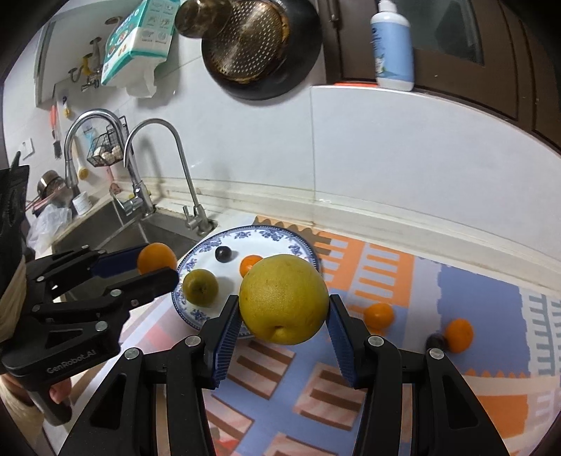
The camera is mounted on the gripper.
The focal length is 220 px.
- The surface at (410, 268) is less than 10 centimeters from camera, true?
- no
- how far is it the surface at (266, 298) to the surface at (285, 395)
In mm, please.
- My estimate is 149 millimeters.
